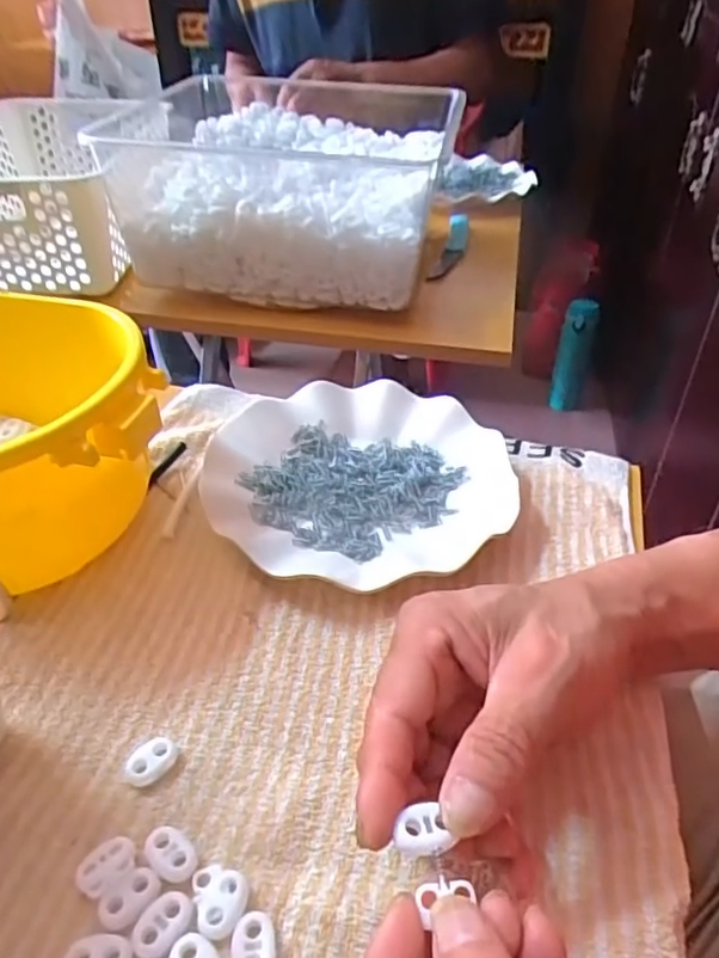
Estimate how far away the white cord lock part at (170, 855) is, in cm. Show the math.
Edge pixels: (150, 833), (190, 878)
Physical size ≈ 2.3 cm
Size in the image = sqrt((190 - 150)^2 + (878 - 833)^2) = 60 px
Focal length ≈ 690 px
Distance = focal length * physical size / size in the image = 690 * 2.3 / 60 = 26.4 cm
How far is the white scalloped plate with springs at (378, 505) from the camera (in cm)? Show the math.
Edge pixels: (198, 493), (518, 483)
Physical size ≈ 19.8 cm
Size in the image = sqrt((518 - 198)^2 + (493 - 483)^2) = 320 px
Distance = focal length * physical size / size in the image = 690 * 19.8 / 320 = 42.7 cm
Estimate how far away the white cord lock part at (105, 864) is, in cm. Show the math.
Edge pixels: (79, 890), (131, 840)
Physical size ≈ 2.7 cm
Size in the image = sqrt((131 - 79)^2 + (890 - 840)^2) = 72 px
Distance = focal length * physical size / size in the image = 690 * 2.7 / 72 = 25.9 cm
